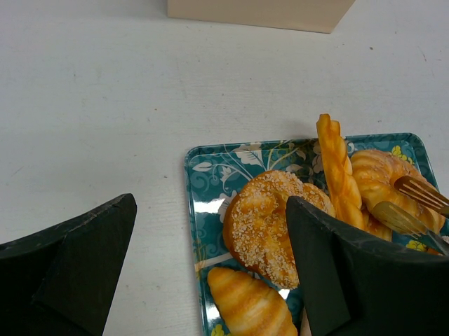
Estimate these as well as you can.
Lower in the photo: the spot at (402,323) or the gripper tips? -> the spot at (402,323)
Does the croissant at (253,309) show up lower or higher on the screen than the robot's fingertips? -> lower
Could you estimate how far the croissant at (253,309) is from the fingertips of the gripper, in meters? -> ~0.189 meters
